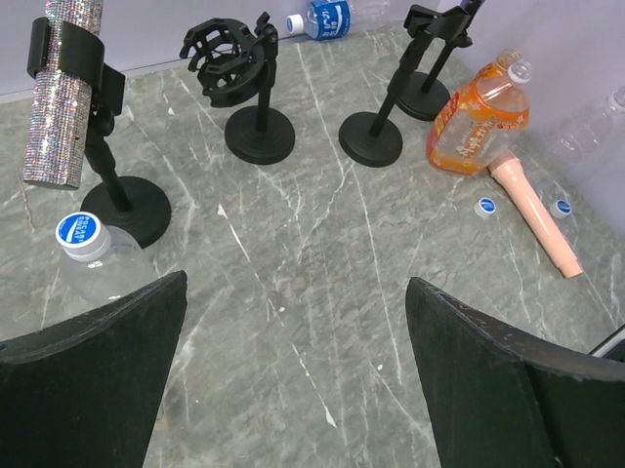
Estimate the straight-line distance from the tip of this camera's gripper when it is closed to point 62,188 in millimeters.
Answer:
266

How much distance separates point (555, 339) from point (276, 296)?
0.40 meters

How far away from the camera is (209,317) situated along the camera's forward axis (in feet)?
1.53

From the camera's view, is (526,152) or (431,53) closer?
(526,152)

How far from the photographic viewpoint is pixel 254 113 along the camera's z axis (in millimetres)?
601

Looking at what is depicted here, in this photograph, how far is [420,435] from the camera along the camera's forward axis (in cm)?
45.0

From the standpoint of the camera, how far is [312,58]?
713mm

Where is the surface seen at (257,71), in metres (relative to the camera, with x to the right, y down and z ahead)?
(-0.060, -0.184, 0.424)

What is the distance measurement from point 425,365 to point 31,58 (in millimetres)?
356

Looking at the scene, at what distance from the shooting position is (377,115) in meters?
0.60

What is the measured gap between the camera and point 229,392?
1.418 ft

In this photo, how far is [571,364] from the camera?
0.215ft

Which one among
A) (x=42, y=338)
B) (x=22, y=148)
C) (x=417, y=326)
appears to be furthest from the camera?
(x=22, y=148)

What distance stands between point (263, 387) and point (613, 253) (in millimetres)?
619

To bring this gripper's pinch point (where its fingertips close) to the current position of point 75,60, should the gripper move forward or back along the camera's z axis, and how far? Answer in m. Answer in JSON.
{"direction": "forward", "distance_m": 0.148}

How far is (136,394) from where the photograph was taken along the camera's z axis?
106 millimetres

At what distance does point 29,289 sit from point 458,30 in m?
0.61

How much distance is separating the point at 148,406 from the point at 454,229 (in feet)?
1.83

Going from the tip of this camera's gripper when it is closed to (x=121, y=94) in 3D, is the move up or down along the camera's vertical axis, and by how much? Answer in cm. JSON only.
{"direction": "up", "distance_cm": 15.9}

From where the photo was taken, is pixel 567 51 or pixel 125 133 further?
pixel 567 51

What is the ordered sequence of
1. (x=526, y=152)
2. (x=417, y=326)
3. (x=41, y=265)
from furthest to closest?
(x=526, y=152) → (x=41, y=265) → (x=417, y=326)

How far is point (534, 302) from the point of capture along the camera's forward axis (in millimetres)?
563

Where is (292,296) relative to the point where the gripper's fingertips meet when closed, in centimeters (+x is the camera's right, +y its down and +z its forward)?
(-1.8, 6.1, 34.8)

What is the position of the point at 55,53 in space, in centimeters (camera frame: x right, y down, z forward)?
(-19.8, -14.2, 29.2)

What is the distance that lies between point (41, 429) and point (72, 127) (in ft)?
0.97

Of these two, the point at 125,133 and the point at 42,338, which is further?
the point at 125,133

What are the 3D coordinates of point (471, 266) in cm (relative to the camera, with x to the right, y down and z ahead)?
(24.0, 4.5, 57.1)
